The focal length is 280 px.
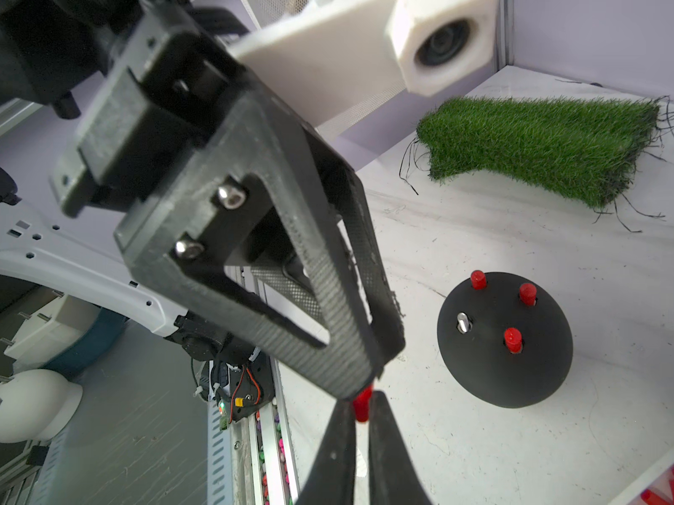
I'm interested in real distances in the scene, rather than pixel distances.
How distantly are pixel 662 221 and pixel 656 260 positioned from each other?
56mm

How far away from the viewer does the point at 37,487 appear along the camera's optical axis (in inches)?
21.84

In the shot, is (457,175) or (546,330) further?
(457,175)

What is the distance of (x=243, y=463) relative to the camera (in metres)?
0.396

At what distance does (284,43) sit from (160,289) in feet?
0.276

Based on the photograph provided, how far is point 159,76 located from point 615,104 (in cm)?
58.2

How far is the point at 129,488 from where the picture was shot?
460mm

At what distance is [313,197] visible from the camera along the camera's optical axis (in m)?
0.081

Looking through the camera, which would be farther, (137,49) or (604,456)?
(604,456)

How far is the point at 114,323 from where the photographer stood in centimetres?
69.8

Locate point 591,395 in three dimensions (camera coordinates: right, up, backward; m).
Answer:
(0.249, -0.131, -0.261)

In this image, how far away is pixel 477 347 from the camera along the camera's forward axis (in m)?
0.234

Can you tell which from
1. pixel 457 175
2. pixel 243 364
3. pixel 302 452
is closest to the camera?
pixel 302 452

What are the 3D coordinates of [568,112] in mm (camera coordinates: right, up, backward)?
(374, 210, -424)

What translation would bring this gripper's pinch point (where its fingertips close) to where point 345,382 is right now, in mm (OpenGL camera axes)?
(-5, 15, 17)

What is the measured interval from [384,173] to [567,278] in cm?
38.3

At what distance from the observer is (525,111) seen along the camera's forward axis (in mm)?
462

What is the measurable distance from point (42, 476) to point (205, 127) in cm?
80.1

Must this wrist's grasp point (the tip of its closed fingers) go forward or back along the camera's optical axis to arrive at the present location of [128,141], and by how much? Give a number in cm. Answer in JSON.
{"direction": "back", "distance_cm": 1.7}

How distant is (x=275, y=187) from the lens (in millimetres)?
78

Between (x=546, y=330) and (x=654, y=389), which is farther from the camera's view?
(x=654, y=389)

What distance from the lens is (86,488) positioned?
50.0 centimetres

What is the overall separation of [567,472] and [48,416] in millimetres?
840

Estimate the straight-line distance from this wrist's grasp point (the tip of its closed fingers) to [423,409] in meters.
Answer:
0.275

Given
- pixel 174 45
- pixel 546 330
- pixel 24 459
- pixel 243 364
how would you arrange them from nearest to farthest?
pixel 174 45 < pixel 546 330 < pixel 243 364 < pixel 24 459

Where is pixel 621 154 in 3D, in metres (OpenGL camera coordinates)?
(0.345, 0.111, -0.315)

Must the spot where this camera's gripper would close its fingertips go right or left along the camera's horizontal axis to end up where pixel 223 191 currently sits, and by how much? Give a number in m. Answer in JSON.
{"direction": "left", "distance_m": 0.040}
